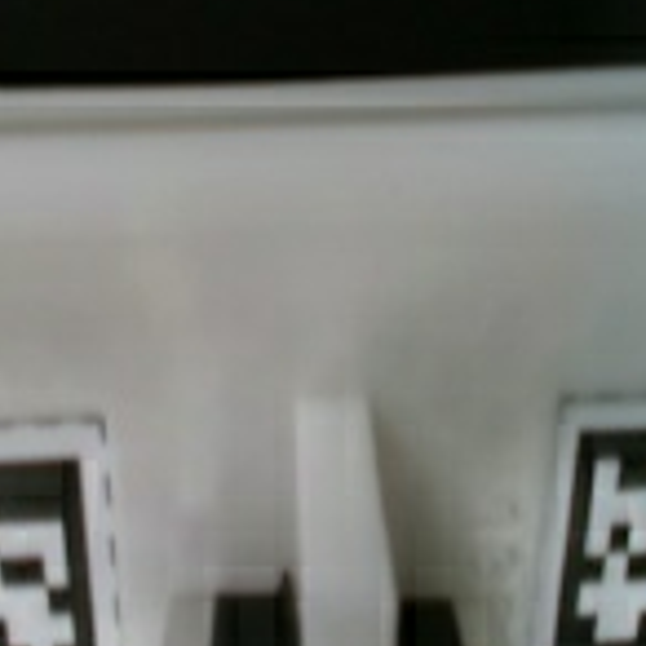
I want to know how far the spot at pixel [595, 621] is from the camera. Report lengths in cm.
8.2
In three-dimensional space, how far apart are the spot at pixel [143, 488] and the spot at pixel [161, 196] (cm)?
1.9
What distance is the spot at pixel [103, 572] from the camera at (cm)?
7.6
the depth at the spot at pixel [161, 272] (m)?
0.067
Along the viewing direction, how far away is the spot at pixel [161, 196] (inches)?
2.6
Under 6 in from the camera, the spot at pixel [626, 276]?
Yes.
